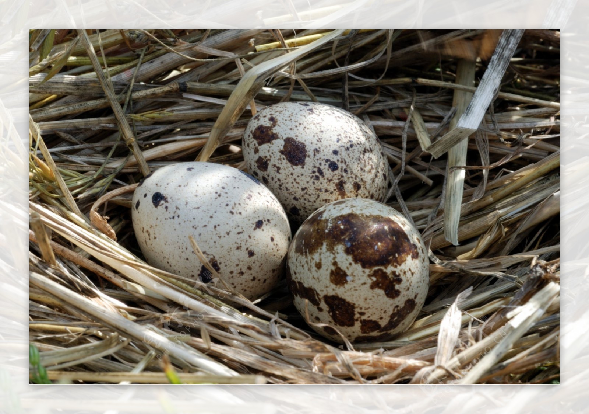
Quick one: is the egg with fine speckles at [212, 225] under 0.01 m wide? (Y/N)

N

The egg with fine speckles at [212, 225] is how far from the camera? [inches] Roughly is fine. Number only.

6

